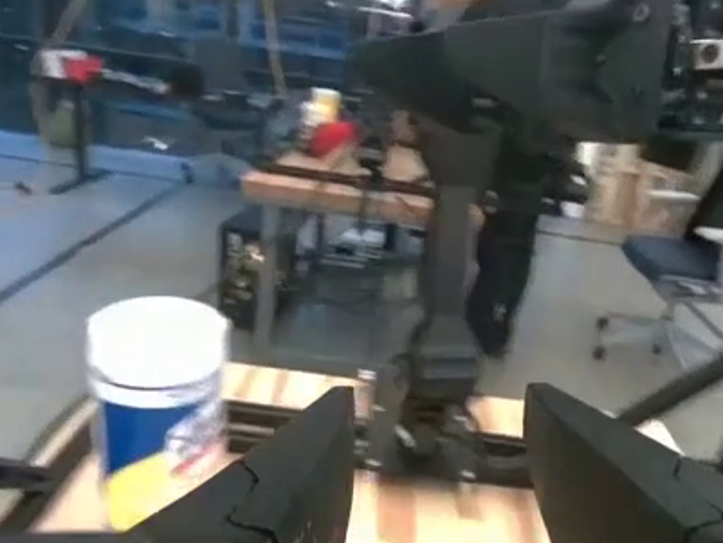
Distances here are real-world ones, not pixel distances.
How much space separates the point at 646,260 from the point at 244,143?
312.9 centimetres

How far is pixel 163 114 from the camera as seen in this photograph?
15.104 ft

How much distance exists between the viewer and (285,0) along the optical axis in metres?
4.162

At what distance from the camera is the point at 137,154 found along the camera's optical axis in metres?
4.700

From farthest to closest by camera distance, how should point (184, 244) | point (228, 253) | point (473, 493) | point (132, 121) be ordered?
point (132, 121)
point (184, 244)
point (228, 253)
point (473, 493)

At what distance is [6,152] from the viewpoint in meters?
4.721

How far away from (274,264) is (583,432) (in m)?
1.979

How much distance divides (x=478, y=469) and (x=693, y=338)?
2.932 metres

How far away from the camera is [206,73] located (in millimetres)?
4153

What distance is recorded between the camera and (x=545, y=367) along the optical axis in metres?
2.685

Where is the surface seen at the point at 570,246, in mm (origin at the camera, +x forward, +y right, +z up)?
(4442, 1618, 194)

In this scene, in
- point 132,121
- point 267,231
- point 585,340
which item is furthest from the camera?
point 132,121

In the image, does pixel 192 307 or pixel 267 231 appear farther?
pixel 267 231

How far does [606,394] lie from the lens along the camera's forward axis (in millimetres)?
2507

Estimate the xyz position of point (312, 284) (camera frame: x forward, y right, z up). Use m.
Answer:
(2.994, -0.244, -0.067)

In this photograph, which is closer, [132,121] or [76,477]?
[76,477]

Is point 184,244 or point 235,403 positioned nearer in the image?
point 235,403

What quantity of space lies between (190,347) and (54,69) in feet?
13.519

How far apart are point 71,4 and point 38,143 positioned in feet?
3.497

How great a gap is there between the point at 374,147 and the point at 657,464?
177.2 centimetres

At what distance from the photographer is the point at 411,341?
24.35 inches

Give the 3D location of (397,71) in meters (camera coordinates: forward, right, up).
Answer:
(0.239, 0.015, 0.081)

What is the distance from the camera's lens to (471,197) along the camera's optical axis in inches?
23.21
